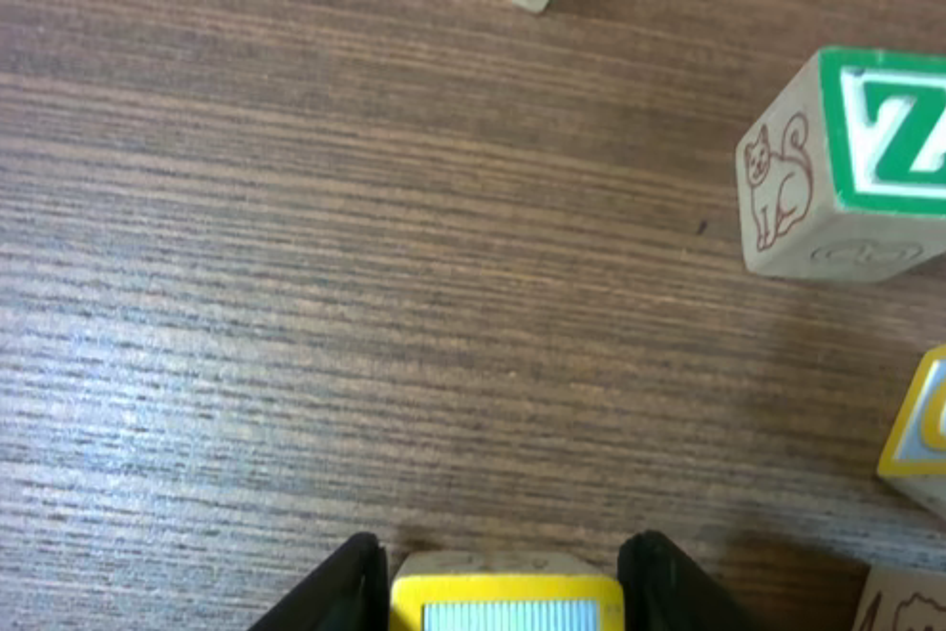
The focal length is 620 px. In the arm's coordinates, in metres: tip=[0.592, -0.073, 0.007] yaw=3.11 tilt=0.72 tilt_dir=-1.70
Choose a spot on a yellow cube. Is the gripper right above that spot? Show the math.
Yellow cube: at (505, 620)
Going straight down, the gripper lands at: (507, 565)
Offset right in the image ~ -0.002 m
Offset up in the image ~ -0.006 m
Image right, in the arm's axes = (cos(yaw), sin(yaw)) = (cos(3.11), sin(3.11)) = (-1.000, 0.032)
Image up, in the arm's axes = (-sin(yaw), cos(yaw)) = (-0.032, -1.000)
Move = offset right * image right + offset up * image up = -0.002 * (-1.000, 0.032) + (-0.006) * (-0.032, -1.000) = (0.002, 0.006) m
Goal = tip + move = (0.592, -0.073) + (0.002, 0.006) = (0.594, -0.067) m
Length of the move = sqrt(0.002**2 + 0.006**2) = 0.006 m
Lined up (within 0.02 m)? 0.006 < 0.02, so yes
